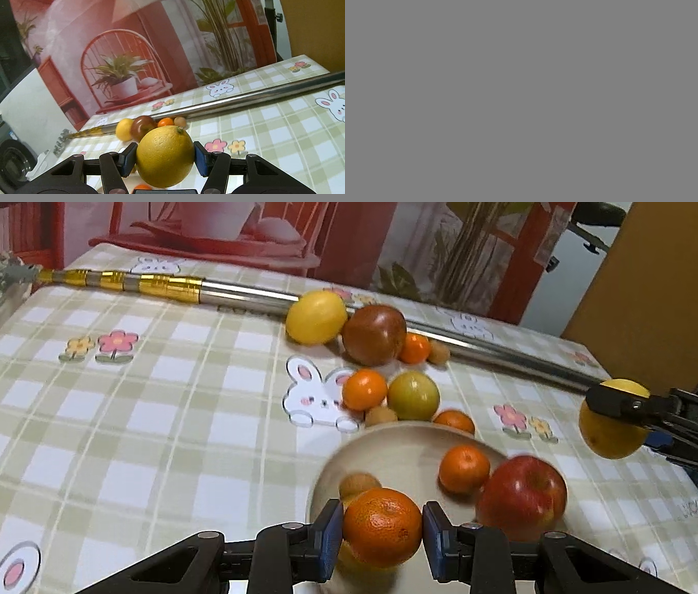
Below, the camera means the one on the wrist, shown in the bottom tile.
Q1. Identify the one closer to the camera: the yellow lemon at (315, 316) or the yellow citrus at (611, 430).
A1. The yellow citrus.

Q2. Any idea how wide the yellow lemon at (315, 316) is?
A2. About 0.062 meters.

Q3. Depth-wise, the pale bowl at (388, 444) or the orange at (383, 527): which comes first?
A3. The orange.

